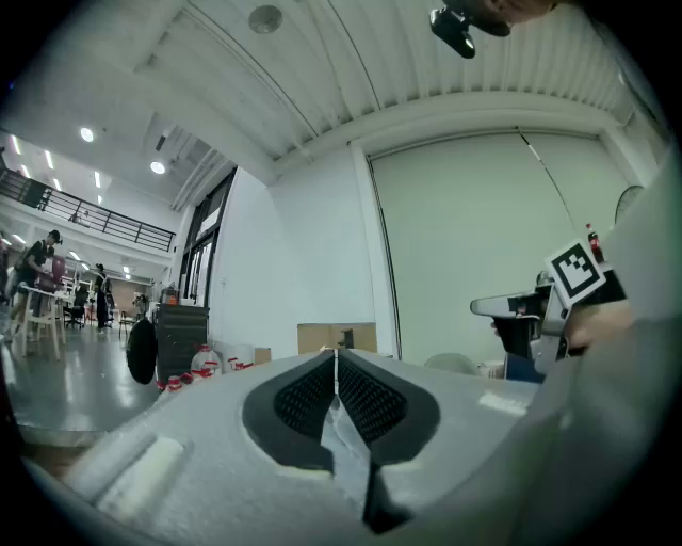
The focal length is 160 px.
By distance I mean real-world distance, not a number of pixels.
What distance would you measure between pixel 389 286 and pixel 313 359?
99.5 cm

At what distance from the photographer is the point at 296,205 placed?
60.79 inches

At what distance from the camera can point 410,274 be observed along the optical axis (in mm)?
1131

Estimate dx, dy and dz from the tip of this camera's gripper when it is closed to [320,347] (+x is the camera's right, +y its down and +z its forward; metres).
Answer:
(-0.145, 0.484, 0.967)

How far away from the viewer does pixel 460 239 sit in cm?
100.9

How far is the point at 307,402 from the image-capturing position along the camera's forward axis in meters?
0.072

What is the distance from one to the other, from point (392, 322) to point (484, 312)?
844 millimetres

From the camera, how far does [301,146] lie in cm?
143.0

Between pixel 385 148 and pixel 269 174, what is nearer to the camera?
pixel 385 148

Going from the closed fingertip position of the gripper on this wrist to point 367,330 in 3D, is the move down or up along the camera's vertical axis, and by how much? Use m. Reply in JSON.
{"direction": "down", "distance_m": 0.312}

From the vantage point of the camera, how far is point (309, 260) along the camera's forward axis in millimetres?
1322

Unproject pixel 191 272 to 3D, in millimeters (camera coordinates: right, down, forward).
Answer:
(-4112, 24, 3536)

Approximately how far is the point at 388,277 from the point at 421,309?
34.0 centimetres

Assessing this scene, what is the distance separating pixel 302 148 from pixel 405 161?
3.505 feet

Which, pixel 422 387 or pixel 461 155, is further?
pixel 461 155

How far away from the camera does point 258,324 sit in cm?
144.4

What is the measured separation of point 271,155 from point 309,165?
0.595 metres

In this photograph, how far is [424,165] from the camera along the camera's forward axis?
4.020 feet

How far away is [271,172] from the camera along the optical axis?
1.738 metres

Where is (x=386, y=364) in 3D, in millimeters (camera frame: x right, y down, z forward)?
(27, 53, 83)

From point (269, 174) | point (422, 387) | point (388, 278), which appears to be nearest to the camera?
point (422, 387)

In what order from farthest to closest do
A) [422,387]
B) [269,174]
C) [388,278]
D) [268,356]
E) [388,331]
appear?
[269,174]
[268,356]
[388,278]
[388,331]
[422,387]

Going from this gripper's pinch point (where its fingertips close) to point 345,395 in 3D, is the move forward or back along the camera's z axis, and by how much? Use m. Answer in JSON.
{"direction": "back", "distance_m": 0.019}

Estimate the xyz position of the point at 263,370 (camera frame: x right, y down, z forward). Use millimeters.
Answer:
(-40, 53, 73)

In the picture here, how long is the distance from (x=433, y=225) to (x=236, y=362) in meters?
1.835

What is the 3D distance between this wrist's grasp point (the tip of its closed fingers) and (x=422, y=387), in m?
0.060

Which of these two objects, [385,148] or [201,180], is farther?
[201,180]
